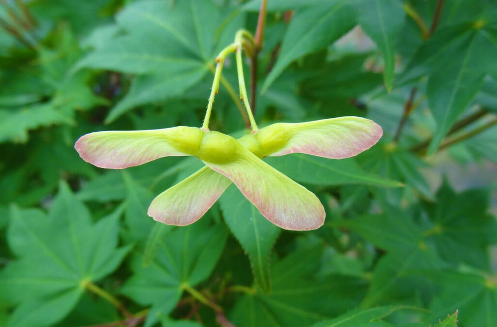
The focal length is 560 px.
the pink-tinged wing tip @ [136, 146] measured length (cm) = 1.6
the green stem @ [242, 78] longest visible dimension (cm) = 1.5
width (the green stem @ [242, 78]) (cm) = 0.1
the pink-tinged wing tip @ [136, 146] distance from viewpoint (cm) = 7.2
